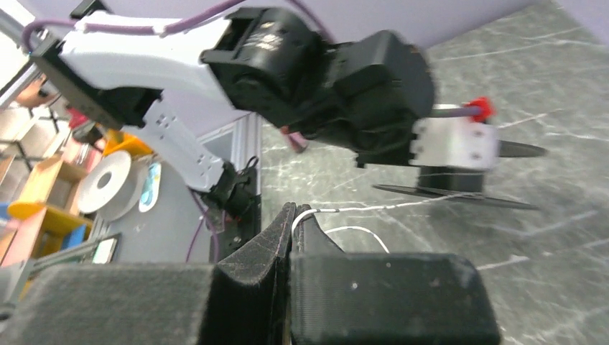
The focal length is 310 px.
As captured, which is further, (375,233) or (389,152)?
(375,233)

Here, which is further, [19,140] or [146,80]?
[19,140]

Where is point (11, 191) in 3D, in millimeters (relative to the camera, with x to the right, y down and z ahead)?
(-2119, 145, 2191)

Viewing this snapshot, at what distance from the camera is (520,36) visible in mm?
634

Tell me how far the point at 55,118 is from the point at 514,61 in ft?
10.752

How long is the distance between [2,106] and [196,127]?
438 millimetres

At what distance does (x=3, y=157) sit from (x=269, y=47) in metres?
2.958

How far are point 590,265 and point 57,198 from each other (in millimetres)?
2760

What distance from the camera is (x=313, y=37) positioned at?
25.8 cm

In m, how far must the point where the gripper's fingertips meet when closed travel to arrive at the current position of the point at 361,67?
0.119

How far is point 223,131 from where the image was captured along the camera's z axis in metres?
0.891

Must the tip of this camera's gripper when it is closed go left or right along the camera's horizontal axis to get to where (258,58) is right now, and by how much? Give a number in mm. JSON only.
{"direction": "left", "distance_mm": 32}

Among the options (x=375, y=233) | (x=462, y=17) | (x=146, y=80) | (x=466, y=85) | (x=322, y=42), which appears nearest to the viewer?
(x=322, y=42)

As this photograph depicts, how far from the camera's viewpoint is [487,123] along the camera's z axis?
0.271 meters

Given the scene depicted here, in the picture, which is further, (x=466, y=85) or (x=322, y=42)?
(x=466, y=85)

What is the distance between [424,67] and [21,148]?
9.958ft

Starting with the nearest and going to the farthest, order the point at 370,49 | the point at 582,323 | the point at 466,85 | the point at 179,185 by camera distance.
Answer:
the point at 370,49, the point at 582,323, the point at 466,85, the point at 179,185

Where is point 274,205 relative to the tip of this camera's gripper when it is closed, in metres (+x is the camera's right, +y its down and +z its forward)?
(-0.071, 0.055, 0.525)

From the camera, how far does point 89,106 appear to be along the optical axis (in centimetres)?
36.5

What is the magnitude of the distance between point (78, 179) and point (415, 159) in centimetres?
269.6

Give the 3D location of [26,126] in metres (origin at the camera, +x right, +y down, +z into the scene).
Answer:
(-2.188, -0.340, 2.375)

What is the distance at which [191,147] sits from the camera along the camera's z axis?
0.508m

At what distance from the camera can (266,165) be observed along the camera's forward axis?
2.460 feet

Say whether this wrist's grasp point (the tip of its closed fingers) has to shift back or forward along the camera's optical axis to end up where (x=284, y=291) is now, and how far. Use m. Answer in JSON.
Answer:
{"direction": "back", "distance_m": 0.104}

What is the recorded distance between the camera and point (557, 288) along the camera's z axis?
0.401 meters

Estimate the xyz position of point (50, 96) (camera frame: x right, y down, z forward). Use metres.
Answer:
(-0.725, -0.208, 0.861)

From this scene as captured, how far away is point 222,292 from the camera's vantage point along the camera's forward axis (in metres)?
0.039
